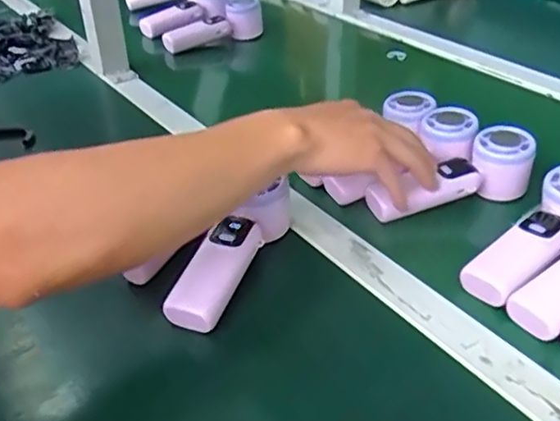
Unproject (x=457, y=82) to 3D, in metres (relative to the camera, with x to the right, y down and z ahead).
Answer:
(0.351, -0.252, 1.212)

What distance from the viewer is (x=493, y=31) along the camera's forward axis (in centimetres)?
113.7

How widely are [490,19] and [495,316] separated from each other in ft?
2.669

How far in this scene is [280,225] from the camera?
54.5 centimetres

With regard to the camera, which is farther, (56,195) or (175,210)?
(175,210)

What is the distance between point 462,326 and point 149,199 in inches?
9.66

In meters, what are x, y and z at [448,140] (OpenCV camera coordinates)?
(0.168, -0.070, 0.614)

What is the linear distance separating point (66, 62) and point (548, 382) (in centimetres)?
76.7

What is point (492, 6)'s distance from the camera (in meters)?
1.136

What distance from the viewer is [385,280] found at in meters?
0.507

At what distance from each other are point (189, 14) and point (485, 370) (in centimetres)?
77.5

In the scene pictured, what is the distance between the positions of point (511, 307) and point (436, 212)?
6.08 inches

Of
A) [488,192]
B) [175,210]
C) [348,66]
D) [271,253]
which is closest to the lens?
[175,210]

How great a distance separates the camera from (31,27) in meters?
0.932

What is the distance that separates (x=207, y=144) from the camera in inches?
17.00

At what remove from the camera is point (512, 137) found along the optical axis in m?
0.594

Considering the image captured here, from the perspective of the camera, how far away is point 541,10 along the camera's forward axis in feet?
3.667

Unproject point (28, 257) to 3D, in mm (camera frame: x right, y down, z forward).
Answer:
(-147, 27, 357)

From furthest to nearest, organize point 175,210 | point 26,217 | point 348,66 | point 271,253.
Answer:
point 348,66
point 271,253
point 175,210
point 26,217

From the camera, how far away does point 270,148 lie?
0.454 metres

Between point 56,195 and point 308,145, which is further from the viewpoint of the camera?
point 308,145

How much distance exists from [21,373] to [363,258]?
0.929ft

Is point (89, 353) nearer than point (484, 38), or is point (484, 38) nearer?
point (89, 353)
